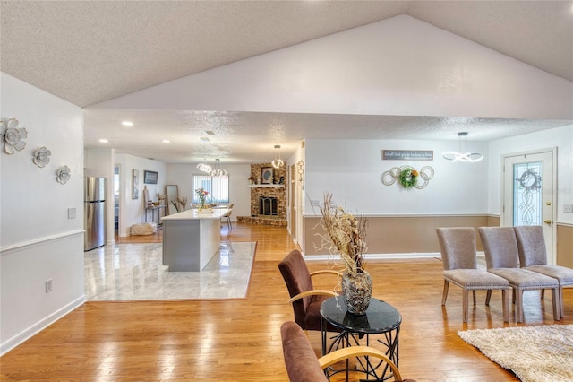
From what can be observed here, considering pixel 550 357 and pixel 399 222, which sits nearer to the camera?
pixel 550 357

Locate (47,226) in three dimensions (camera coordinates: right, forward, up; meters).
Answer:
(-2.48, 2.77, -0.37)

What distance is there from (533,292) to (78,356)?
533 centimetres

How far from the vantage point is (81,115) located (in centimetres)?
329

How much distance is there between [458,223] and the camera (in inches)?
219

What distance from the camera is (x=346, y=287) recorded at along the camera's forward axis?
186 cm

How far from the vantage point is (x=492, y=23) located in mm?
3242

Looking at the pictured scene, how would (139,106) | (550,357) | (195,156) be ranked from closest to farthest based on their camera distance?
(550,357) < (139,106) < (195,156)

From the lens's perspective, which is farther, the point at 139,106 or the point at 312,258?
the point at 312,258

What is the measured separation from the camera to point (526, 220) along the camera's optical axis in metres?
4.86

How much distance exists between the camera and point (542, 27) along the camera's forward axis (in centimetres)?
309

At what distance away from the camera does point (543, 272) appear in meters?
3.02

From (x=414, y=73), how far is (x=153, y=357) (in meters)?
4.31

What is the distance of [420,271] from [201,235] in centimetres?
381

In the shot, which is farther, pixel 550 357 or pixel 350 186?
pixel 350 186

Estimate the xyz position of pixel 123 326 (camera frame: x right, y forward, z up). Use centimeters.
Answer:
(-166, 273, -138)

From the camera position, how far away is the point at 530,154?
4.79 meters

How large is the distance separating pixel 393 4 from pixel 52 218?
462cm

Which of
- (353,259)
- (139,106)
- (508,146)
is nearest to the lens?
(353,259)

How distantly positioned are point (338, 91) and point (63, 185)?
344 cm

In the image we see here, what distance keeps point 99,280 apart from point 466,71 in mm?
6108

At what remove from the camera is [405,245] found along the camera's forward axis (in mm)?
5477

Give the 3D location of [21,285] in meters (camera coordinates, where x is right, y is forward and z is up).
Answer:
(-2.45, 2.49, -0.88)
